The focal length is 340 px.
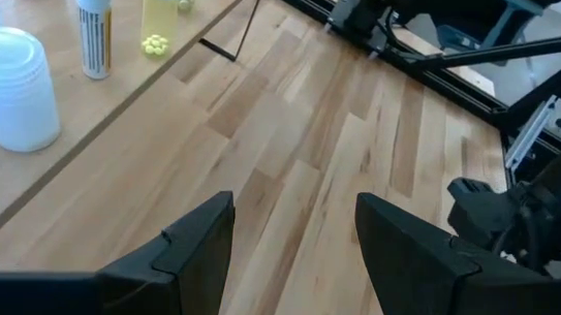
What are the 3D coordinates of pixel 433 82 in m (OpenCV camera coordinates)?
(0.314, -0.155, 0.692)

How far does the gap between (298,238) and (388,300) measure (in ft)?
1.02

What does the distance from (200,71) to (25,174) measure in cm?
33.2

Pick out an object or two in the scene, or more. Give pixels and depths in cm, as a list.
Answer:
- white bottle (8, 88): 14.3 cm
- white vial (93, 21): 18.9 cm
- yellow bottle (161, 8): 23.3 cm

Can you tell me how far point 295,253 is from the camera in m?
0.38

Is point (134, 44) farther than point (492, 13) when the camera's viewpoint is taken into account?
No

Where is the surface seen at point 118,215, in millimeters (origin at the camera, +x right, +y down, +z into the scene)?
(-161, 57, 326)

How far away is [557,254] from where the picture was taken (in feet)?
1.05

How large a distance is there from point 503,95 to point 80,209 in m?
0.83

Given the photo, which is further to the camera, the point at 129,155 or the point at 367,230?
the point at 129,155

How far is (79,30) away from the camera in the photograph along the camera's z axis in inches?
9.54

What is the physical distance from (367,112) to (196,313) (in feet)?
1.79

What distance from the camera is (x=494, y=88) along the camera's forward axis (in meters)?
0.78

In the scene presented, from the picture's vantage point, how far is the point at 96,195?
32.9 cm

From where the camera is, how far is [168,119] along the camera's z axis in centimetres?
41.2

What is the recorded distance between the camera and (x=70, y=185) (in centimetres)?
32.4

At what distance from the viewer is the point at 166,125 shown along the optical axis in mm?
406

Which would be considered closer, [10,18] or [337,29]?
[10,18]
